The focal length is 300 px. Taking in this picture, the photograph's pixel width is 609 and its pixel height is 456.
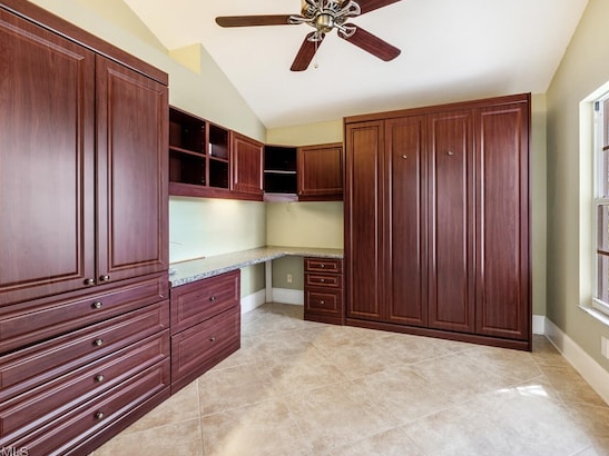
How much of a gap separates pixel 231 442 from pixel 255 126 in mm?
3669

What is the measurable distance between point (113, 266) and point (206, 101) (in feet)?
7.26

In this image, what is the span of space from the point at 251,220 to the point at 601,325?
363cm

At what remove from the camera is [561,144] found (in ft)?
9.10

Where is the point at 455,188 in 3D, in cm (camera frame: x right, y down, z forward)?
(153, -40, 298)

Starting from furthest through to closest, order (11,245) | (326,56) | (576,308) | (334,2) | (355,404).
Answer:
(326,56)
(576,308)
(355,404)
(334,2)
(11,245)

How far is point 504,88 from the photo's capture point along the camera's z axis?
3.16 metres

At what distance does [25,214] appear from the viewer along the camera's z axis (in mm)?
1379

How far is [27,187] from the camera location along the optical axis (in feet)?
4.53

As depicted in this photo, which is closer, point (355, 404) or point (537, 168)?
point (355, 404)

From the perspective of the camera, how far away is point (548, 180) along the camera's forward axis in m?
3.08

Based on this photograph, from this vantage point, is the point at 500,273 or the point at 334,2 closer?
the point at 334,2

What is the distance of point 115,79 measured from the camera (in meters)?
1.75

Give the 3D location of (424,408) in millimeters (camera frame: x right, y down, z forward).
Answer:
(811, 1217, 1989)

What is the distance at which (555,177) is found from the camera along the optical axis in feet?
9.58

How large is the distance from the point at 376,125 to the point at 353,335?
2320 millimetres

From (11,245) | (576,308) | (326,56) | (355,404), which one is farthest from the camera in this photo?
(326,56)

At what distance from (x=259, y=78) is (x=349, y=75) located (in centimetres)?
105

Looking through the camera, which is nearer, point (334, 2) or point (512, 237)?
point (334, 2)

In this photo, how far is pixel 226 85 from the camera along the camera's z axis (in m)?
3.60

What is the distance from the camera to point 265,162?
3.91m

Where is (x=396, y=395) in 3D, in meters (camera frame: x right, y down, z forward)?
(0.67, 1.21, 2.15)

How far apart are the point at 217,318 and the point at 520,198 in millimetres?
2993
